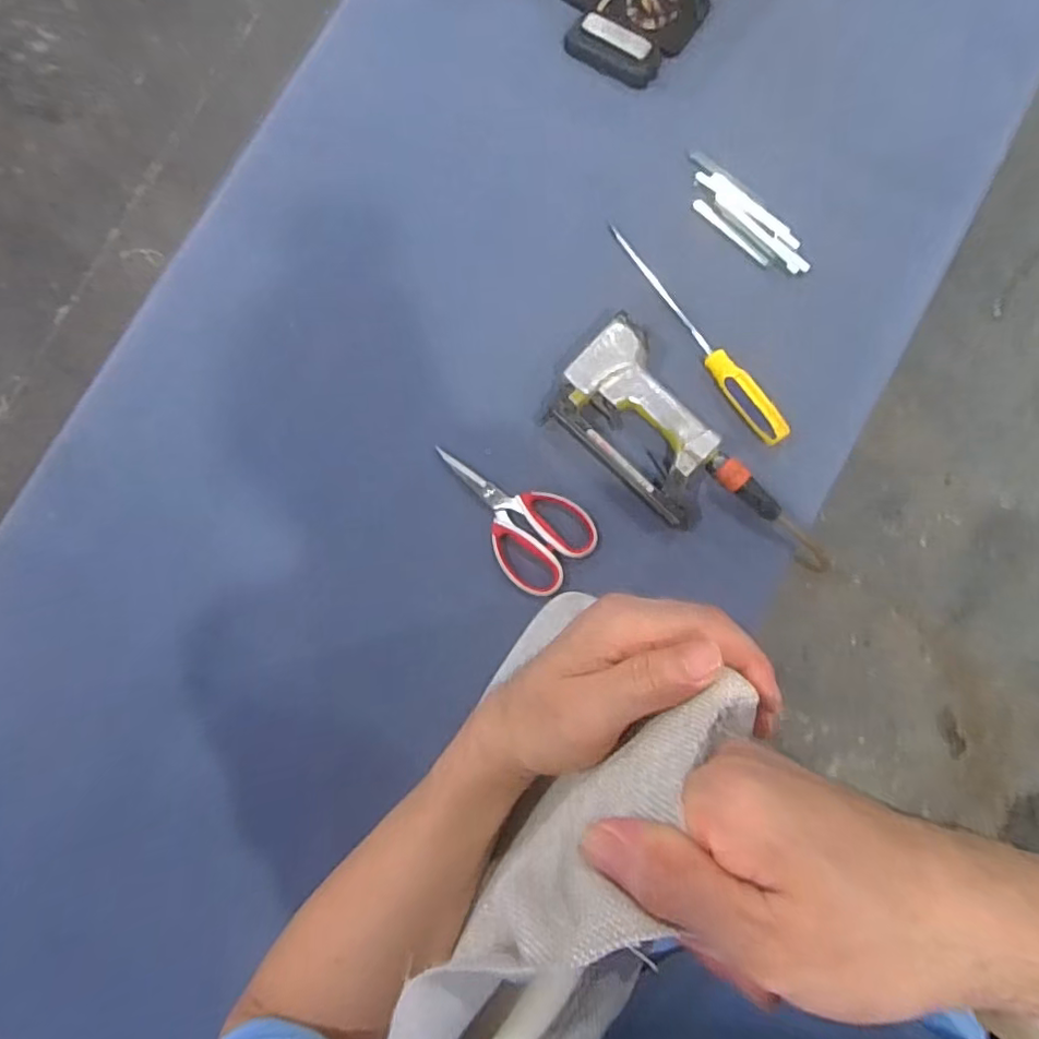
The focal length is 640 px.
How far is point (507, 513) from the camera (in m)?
0.661
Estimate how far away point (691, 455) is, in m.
0.632
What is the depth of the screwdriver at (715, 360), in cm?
67.0
